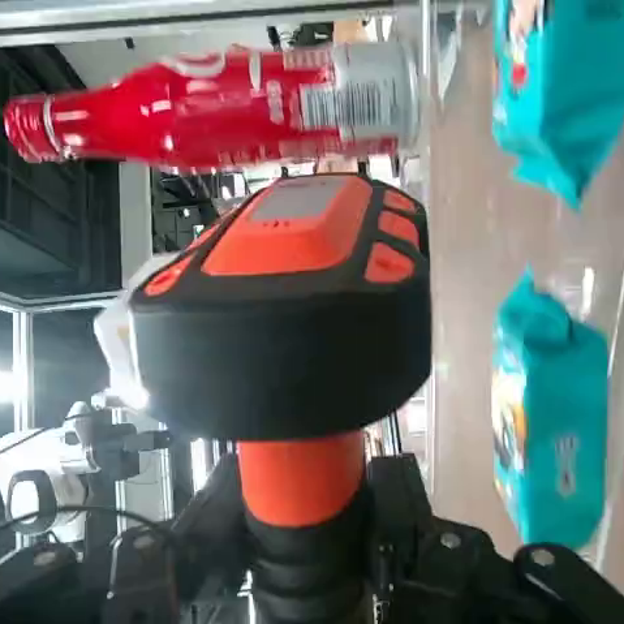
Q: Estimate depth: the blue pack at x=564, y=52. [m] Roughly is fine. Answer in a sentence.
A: It's roughly 0.15 m from the lens.
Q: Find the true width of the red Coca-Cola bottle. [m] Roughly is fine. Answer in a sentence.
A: I'd estimate 0.05 m.
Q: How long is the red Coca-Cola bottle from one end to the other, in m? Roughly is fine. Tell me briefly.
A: around 0.19 m
